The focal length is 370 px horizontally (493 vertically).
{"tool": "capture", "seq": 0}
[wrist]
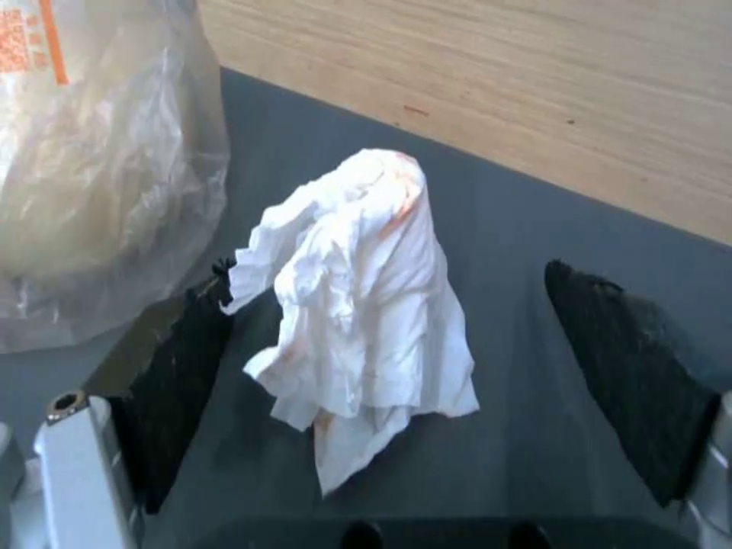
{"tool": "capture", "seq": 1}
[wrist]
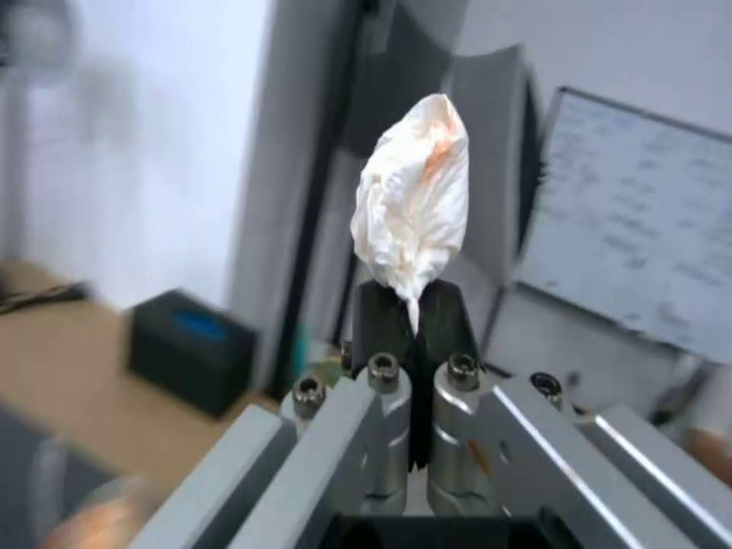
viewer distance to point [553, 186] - 95.7 inches
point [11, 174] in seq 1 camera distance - 31.1 inches
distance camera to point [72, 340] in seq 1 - 27.3 inches
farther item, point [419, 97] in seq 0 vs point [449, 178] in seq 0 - point [419, 97] in seq 0
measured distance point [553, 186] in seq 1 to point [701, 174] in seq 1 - 32.7 inches
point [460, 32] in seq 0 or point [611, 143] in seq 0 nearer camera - point [611, 143] in seq 0
